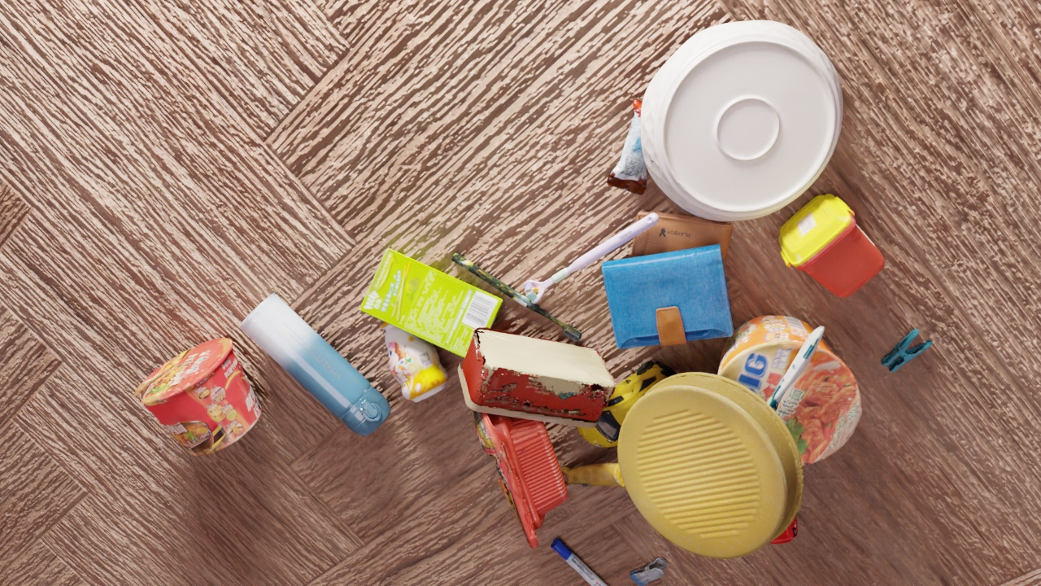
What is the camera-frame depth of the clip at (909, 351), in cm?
83.6
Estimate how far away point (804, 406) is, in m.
0.772
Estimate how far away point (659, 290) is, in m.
0.808
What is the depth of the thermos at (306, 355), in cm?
97.6
